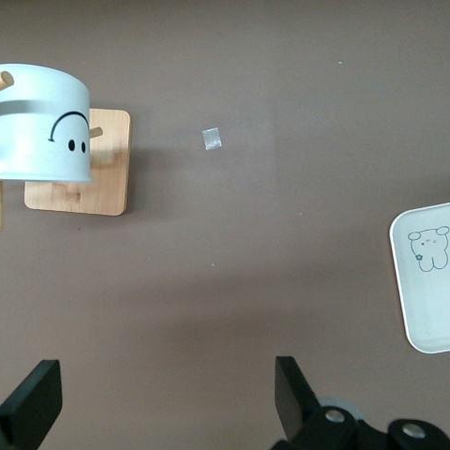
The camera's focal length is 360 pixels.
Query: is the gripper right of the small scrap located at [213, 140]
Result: No.
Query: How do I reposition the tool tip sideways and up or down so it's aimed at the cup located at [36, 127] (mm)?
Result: Left: 98 mm; up: 125 mm.
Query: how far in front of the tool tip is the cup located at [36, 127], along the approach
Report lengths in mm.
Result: 95 mm.
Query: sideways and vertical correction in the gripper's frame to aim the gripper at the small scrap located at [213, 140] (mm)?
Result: Right: 40 mm; up: 162 mm.
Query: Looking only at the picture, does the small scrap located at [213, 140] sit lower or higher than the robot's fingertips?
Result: Higher.
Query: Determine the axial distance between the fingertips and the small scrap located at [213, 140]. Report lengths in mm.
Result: 400 mm.
